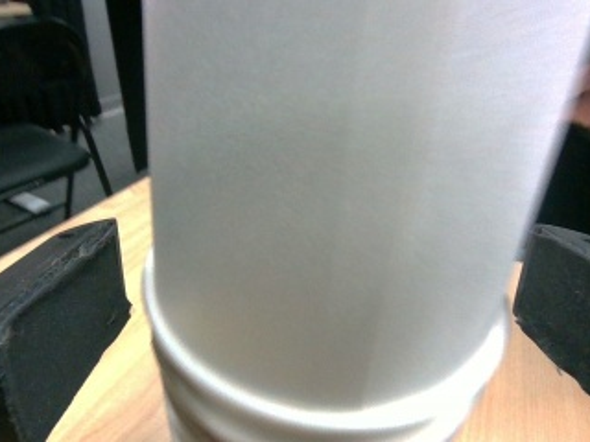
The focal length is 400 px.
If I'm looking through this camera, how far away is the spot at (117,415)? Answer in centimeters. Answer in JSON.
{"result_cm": 30.2}
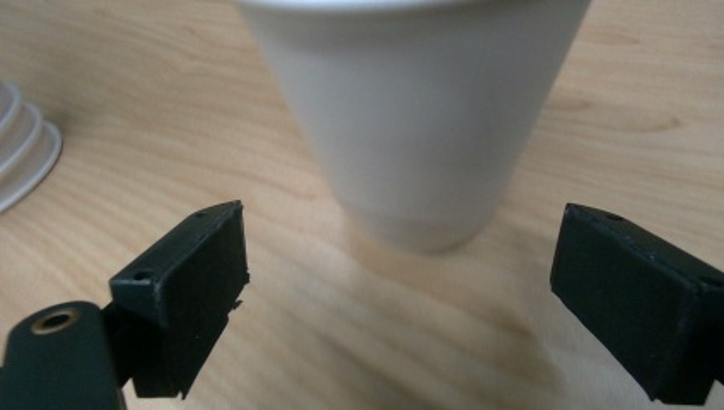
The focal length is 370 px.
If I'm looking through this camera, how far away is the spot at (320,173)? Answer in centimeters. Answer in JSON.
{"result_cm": 16.3}
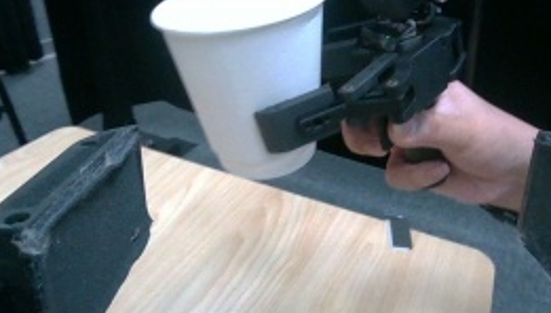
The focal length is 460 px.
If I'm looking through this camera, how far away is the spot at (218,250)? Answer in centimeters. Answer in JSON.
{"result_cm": 46.8}
